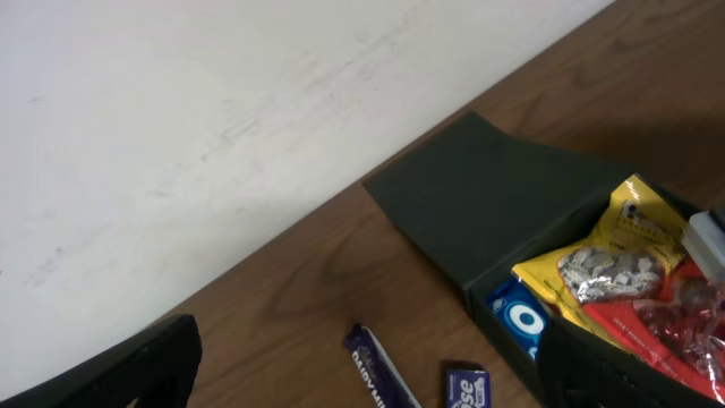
1. How should the gripper move sideways to line up with the small bar located at 465,389: to the left or to the right?
right
2. Should the gripper move up or down in the image if it needs to get closer to the longer bar located at 374,374?
down
3. Could you work out how the small bar located at 465,389 must move to reach the longer bar located at 374,374, in terms of the camera's left/right, up/down and forward/back? (Unit: inches) Use signs: + is right and up and forward.
-3.2, 0.1, 1.0
